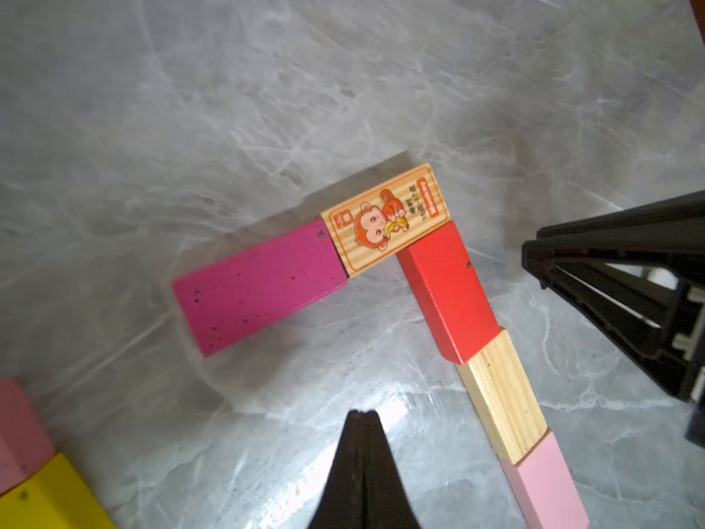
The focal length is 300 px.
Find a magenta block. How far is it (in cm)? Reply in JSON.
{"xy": [260, 286], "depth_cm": 11.4}
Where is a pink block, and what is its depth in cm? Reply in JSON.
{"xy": [544, 480], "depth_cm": 15.8}
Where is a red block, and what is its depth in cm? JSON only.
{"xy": [447, 292], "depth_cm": 14.3}
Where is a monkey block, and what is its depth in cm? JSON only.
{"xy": [386, 220], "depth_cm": 13.4}
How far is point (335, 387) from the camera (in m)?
0.137
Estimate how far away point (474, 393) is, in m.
0.153
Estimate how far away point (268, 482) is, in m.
0.125
